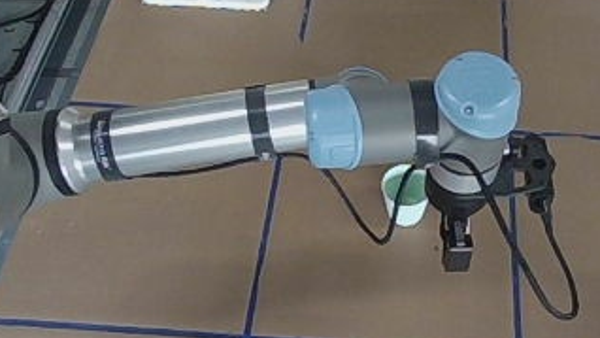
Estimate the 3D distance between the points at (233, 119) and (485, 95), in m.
0.277
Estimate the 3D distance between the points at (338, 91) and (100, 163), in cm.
27.9
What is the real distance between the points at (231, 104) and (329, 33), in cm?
66.1
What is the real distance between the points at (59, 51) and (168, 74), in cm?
134.4
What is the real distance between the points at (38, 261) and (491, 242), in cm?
71.4
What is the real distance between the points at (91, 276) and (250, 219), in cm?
25.5
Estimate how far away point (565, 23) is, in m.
1.398
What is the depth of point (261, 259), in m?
1.095
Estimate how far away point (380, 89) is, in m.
0.635
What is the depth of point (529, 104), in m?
1.269
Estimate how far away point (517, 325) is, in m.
1.035
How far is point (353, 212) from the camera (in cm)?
114.3
